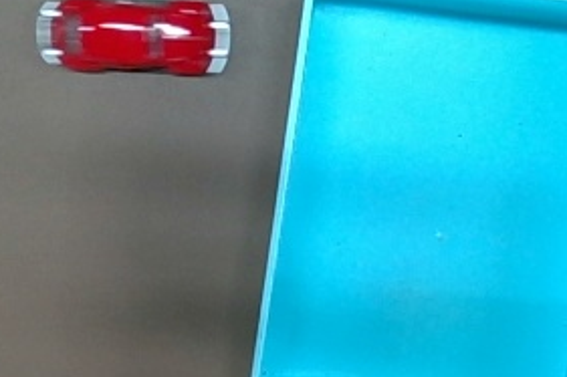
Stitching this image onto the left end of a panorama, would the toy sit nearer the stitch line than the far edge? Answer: No
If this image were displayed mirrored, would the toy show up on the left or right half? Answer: Right
